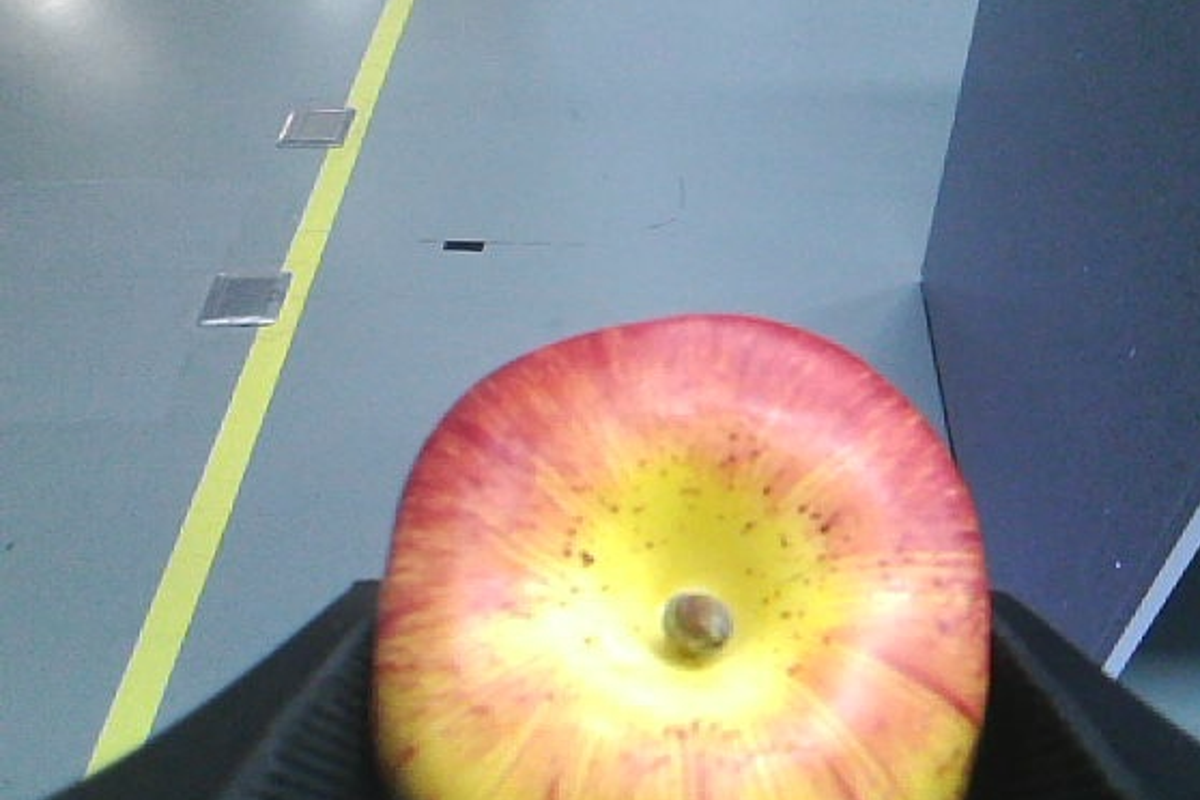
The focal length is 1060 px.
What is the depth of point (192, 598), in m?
1.299
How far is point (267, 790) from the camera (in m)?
0.092
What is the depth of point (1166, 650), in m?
1.221
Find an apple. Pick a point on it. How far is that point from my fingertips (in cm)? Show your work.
Where the fingertips would meet: pixel (685, 662), depth: about 12.0 cm
Apple: pixel (680, 665), depth: about 11.3 cm
Forward = object depth - fingertip depth = 11.3 - 12.0 = -0.7 cm
Right of the fingertips: about -0.1 cm
Down from the fingertips: about -0.2 cm
Distance = sqrt(forward^2 + right^2 + down^2) = sqrt((-0.7)^2 + (-0.1)^2 + (-0.2)^2) = 0.7 cm
